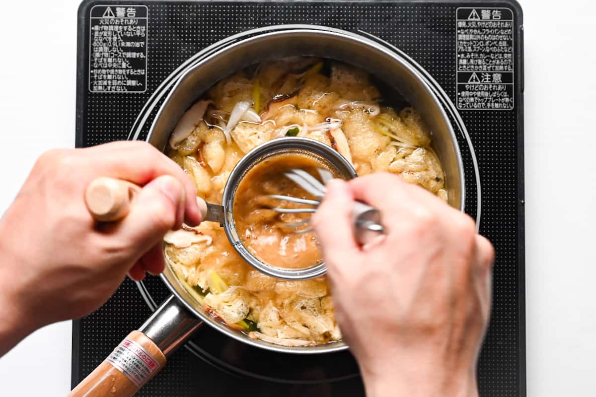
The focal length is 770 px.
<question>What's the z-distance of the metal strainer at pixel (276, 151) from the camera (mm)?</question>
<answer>486 mm.</answer>
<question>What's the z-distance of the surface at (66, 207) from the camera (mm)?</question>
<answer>361 mm.</answer>
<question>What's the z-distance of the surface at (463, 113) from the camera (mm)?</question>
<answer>512 mm.</answer>
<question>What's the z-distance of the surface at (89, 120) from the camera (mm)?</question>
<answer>512 mm.</answer>
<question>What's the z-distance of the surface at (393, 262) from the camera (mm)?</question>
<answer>343 mm.</answer>
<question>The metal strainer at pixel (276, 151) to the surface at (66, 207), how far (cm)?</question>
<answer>16.1 cm.</answer>
